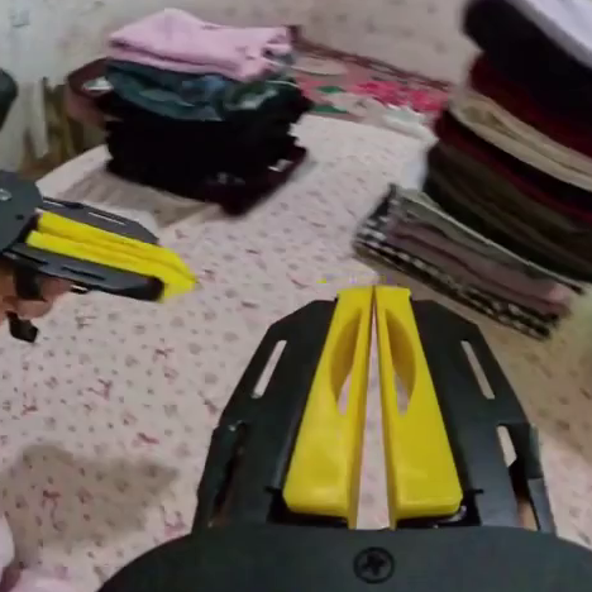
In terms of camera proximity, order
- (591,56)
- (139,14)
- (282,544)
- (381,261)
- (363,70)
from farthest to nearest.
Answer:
(363,70) > (139,14) > (381,261) > (591,56) > (282,544)

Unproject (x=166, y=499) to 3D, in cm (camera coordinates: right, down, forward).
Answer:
(-14.1, 20.6, 32.4)

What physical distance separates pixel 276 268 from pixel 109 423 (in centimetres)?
32.9

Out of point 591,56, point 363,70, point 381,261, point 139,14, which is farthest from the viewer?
point 363,70

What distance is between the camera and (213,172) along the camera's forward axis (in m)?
0.64

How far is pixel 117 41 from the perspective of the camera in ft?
1.72

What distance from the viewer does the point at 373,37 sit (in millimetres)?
2506

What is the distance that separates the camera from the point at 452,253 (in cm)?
51.1

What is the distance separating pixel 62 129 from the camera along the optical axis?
1.44 m

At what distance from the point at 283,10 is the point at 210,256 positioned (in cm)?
309.3

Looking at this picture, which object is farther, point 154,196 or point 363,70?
point 363,70

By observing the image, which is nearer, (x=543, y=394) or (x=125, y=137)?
(x=543, y=394)

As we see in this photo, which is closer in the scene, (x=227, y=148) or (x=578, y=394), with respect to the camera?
(x=578, y=394)

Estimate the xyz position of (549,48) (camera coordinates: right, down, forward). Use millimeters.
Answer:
(260, -273, 259)

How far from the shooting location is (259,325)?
0.49m

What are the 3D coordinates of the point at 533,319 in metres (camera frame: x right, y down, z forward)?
(0.383, 0.039, 0.488)

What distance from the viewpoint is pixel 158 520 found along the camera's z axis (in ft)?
1.01

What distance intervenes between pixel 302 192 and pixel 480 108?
0.43 meters

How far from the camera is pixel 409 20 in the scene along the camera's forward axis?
2264 millimetres

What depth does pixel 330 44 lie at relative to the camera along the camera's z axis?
2752 millimetres

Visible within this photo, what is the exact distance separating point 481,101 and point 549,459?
1.520 ft

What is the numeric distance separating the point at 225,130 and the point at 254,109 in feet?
0.22

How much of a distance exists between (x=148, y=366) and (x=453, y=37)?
3.04 m
